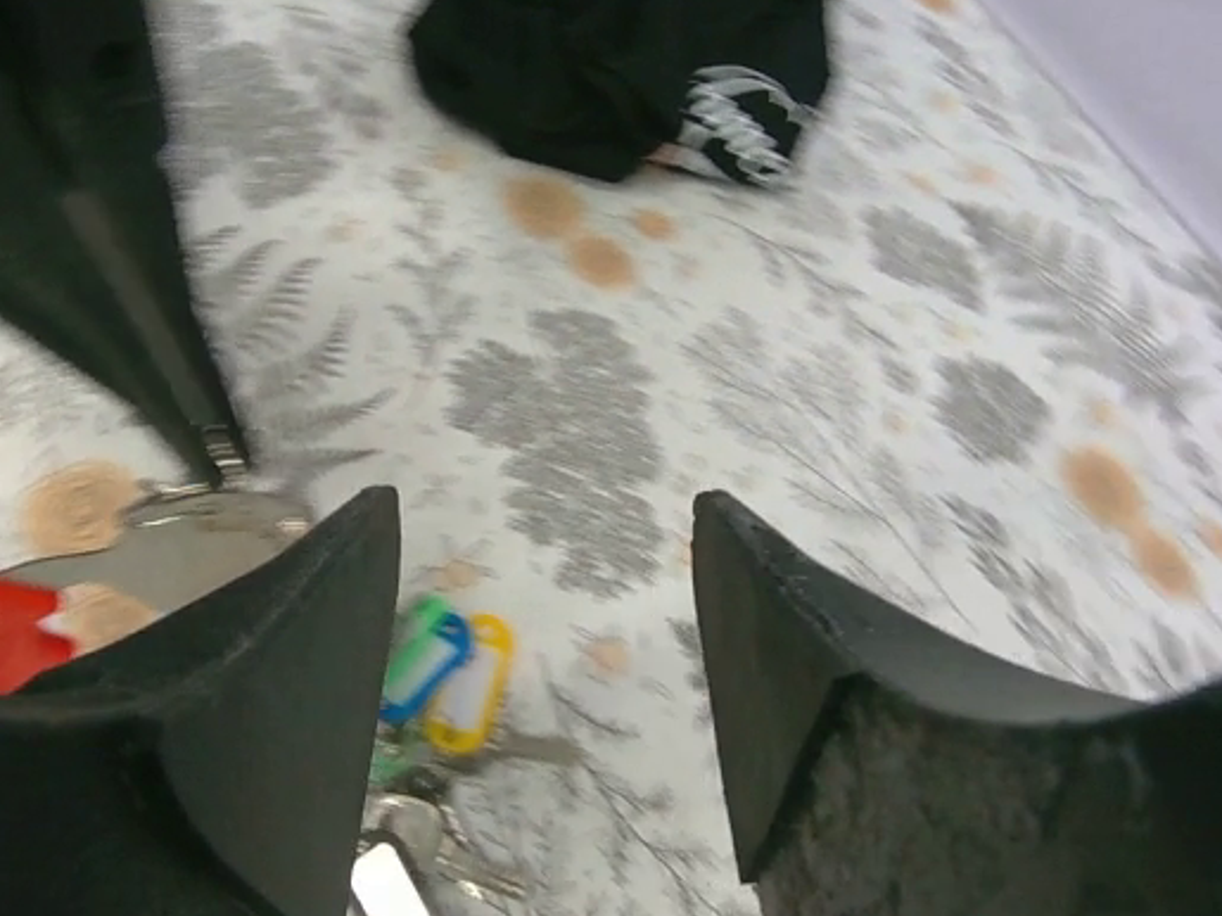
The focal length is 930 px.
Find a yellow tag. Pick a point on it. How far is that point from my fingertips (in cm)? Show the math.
Where the fingertips would meet: at (545, 513), depth ≈ 14.9 cm
Yellow tag: at (463, 708), depth ≈ 31.2 cm
Forward = object depth − fingertip depth = 31.2 − 14.9 = 16.3 cm
Right of the fingertips ≈ -2.8 cm
Down from the fingertips ≈ 8.6 cm
Distance = √(forward² + right² + down²) = √(16.3² + (-2.8)² + 8.6²) = 18.6 cm
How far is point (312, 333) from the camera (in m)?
0.38
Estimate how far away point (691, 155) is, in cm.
44.5
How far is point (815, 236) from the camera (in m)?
0.47
